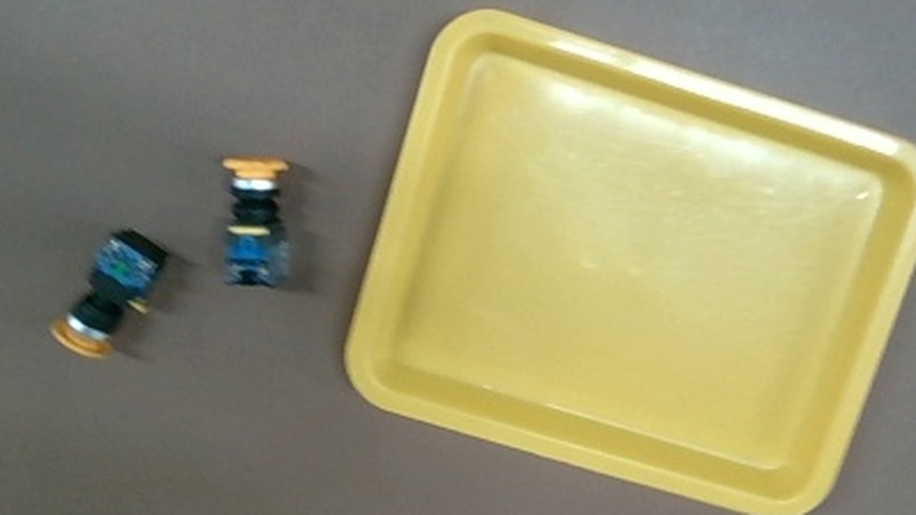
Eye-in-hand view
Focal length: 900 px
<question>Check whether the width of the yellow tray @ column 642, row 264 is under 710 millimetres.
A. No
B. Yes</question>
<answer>B</answer>
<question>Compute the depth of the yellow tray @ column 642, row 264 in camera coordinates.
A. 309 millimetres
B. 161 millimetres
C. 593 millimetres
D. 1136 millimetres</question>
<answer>C</answer>
